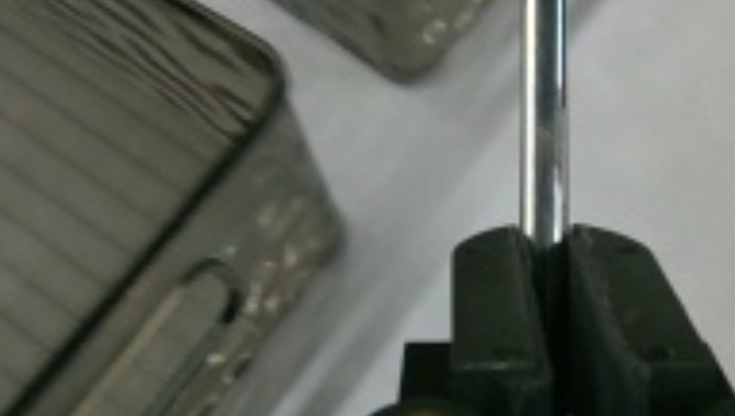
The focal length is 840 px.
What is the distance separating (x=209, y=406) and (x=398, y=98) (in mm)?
94

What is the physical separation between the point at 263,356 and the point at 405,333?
0.036 metres

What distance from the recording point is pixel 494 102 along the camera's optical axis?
0.227 meters

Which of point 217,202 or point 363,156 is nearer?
point 217,202

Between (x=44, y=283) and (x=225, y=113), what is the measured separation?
6.7 centimetres

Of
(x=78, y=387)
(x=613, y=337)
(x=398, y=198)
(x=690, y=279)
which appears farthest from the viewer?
(x=398, y=198)

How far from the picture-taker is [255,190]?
0.520 ft

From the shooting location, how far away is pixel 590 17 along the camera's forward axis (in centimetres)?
23.2

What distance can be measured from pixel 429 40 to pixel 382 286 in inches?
2.54

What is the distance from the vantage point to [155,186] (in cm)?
23.2

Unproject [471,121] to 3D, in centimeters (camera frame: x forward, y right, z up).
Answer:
(22.6, 2.9, 2.3)

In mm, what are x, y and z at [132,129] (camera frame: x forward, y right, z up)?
(239, -63, 21)

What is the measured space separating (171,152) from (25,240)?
4.4 cm

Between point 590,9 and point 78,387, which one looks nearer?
point 78,387

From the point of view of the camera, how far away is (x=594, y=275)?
8.4cm

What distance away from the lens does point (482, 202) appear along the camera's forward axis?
217 millimetres

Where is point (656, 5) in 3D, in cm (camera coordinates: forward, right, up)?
(23.0, 8.2, 5.7)

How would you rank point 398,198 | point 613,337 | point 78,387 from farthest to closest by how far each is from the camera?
point 398,198 > point 78,387 > point 613,337

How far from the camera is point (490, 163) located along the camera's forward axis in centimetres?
22.0

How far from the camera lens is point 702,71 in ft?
0.723

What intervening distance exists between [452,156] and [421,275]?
3.4cm

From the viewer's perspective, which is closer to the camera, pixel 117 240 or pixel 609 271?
pixel 609 271

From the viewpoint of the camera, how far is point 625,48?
0.743ft
